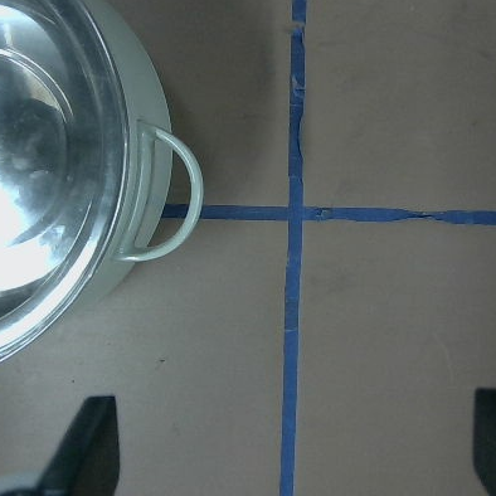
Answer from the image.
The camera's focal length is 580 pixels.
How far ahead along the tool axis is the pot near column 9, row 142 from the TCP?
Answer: 20.6 centimetres
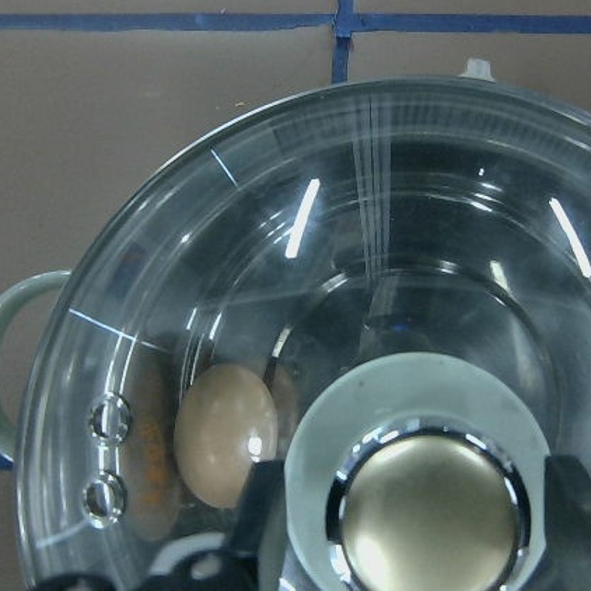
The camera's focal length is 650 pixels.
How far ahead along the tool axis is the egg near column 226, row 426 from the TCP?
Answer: 6.9 centimetres
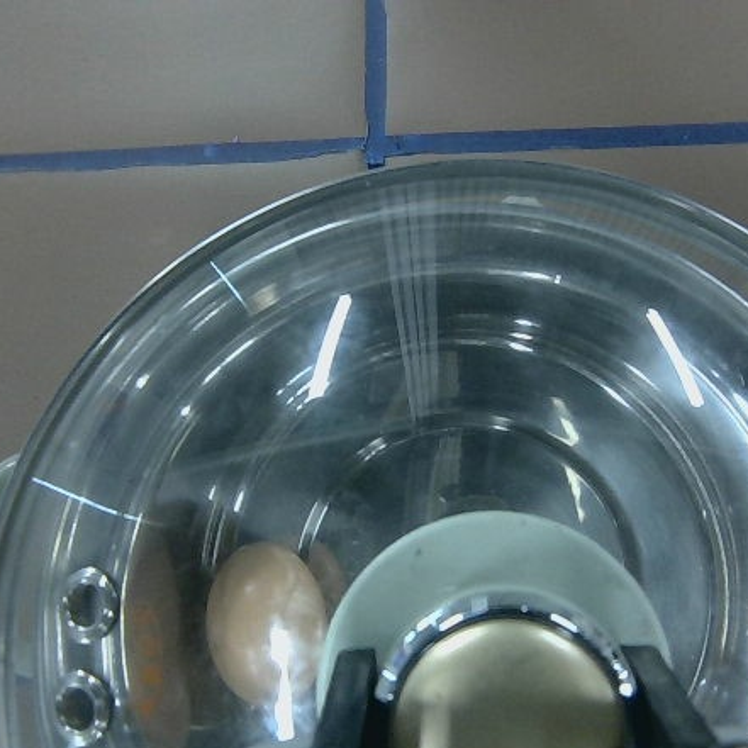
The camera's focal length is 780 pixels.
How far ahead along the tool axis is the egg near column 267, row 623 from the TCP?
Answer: 6.1 centimetres
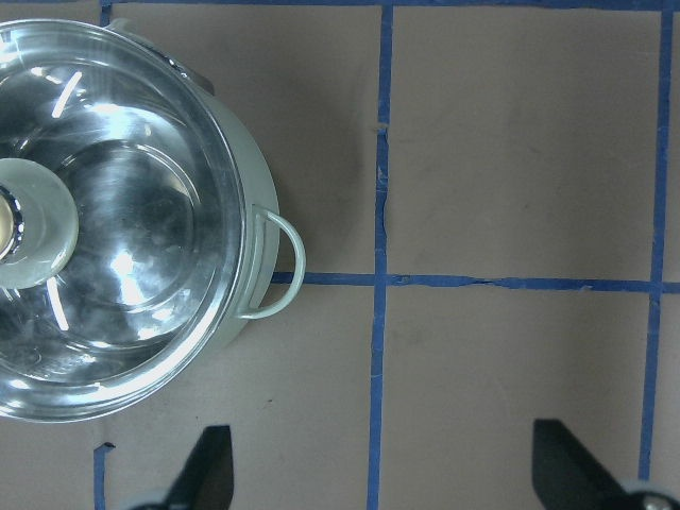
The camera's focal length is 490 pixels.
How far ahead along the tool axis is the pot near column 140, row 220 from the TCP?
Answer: 21.7 centimetres
